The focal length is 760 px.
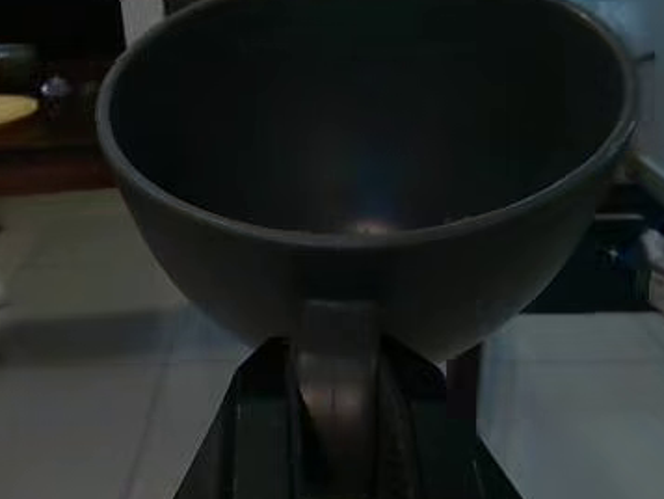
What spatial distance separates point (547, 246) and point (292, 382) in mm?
46

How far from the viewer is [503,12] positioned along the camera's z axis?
0.15m

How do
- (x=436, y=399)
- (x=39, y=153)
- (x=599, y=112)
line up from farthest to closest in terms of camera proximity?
(x=39, y=153) → (x=599, y=112) → (x=436, y=399)

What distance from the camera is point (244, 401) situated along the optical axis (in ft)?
0.28

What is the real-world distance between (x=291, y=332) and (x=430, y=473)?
0.04 m

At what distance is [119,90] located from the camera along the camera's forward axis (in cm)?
14.2

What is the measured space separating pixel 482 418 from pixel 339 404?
1.34 meters

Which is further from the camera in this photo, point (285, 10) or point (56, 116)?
point (56, 116)

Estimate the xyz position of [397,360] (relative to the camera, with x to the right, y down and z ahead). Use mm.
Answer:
(8, 14, 95)

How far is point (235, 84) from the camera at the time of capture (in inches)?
6.51

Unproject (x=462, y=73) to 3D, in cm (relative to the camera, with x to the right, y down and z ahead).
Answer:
(2.6, -3.6, 16.0)

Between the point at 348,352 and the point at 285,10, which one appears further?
the point at 285,10

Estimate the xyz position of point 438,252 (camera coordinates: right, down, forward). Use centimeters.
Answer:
(1.4, 0.0, 10.3)

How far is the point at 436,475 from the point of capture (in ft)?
0.25

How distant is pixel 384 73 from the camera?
16.7 cm

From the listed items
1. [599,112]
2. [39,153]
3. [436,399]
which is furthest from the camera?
[39,153]

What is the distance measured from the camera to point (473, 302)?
116 mm

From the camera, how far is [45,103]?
3.402 feet

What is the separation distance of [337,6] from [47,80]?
42.29 inches

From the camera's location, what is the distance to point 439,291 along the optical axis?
0.359 ft

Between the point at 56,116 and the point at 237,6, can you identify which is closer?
the point at 237,6

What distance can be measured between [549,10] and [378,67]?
4.1 centimetres

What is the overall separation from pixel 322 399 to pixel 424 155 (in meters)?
0.09
